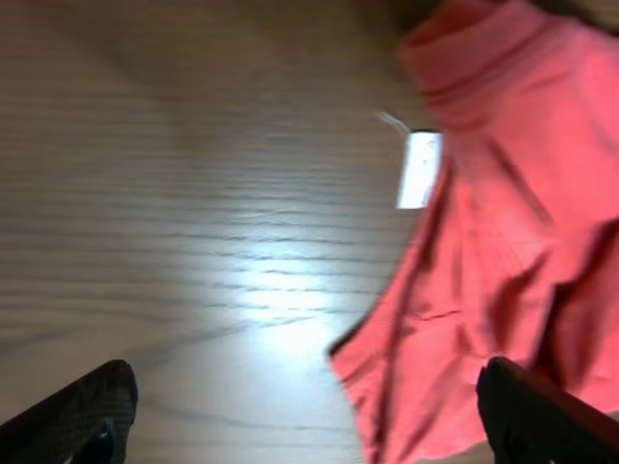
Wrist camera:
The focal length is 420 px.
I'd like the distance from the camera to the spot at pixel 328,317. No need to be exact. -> 20 centimetres
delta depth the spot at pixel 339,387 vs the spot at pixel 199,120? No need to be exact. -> 6 centimetres
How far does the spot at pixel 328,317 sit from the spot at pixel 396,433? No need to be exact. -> 8 centimetres
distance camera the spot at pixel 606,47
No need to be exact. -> 14 centimetres
